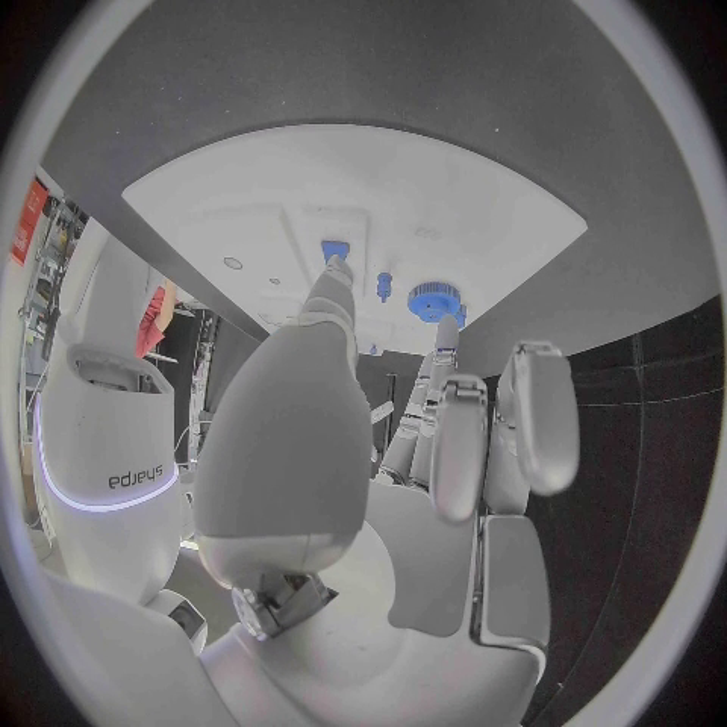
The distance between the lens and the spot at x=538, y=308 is 20 cm.
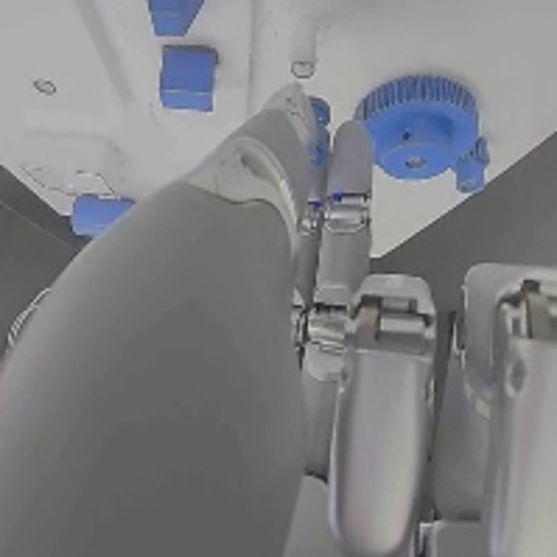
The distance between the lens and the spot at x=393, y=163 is 18 cm.
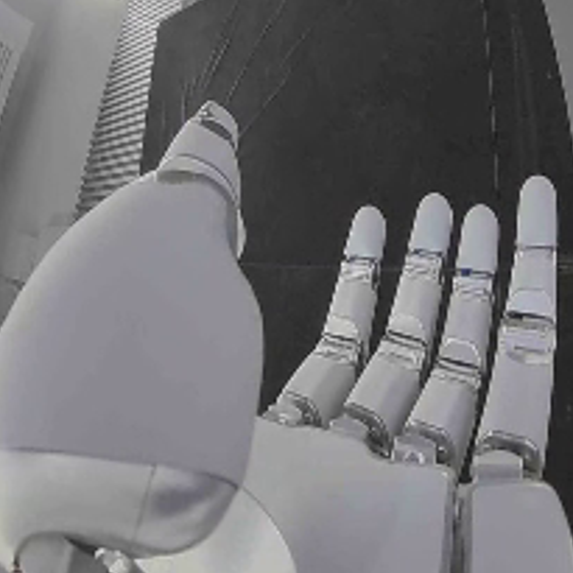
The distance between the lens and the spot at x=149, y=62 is 133 cm.
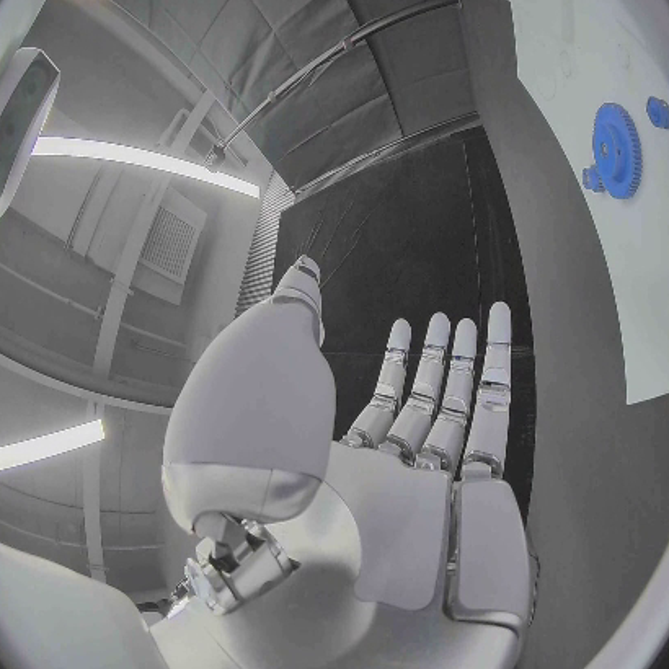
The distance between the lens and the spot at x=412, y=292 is 78 cm.
